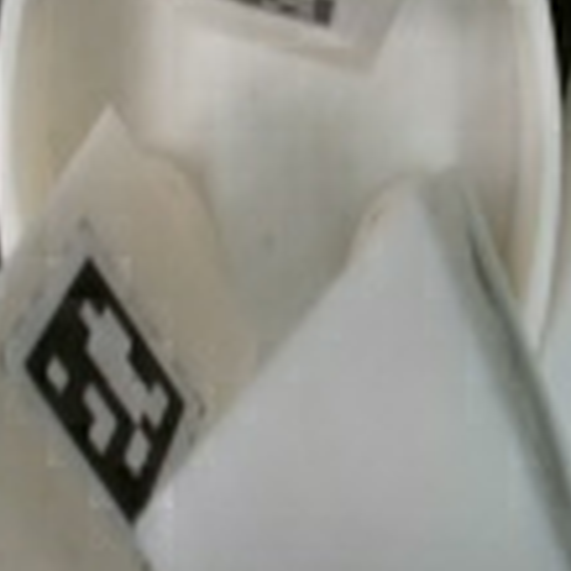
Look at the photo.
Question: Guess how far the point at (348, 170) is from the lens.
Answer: 6.8 inches

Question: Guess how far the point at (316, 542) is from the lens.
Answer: 3.2 inches

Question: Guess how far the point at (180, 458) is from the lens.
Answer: 5.1 inches

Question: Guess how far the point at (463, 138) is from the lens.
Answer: 6.6 inches

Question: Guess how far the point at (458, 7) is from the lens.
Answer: 6.4 inches

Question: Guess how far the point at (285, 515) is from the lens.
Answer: 3.2 inches

